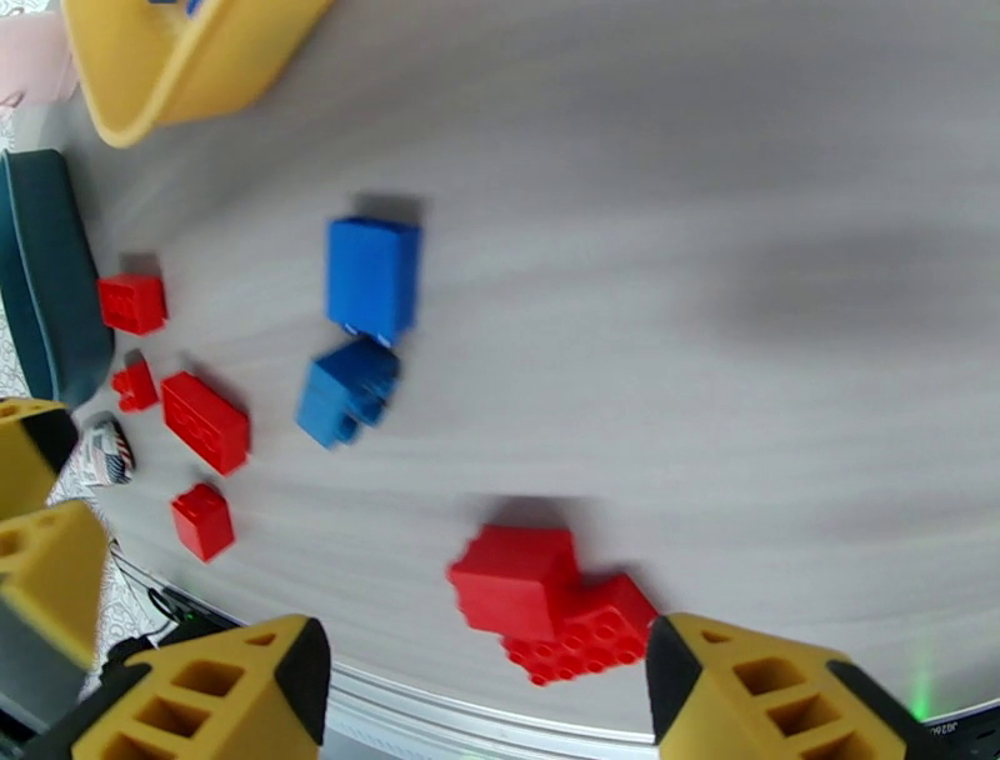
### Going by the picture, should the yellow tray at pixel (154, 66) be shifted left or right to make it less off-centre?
Right.

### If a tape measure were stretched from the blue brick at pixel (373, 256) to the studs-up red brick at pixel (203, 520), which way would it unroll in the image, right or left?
Left.

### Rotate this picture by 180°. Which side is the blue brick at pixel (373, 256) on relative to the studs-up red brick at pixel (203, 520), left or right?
Left.

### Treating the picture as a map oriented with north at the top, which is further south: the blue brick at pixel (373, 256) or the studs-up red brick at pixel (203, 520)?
The studs-up red brick.

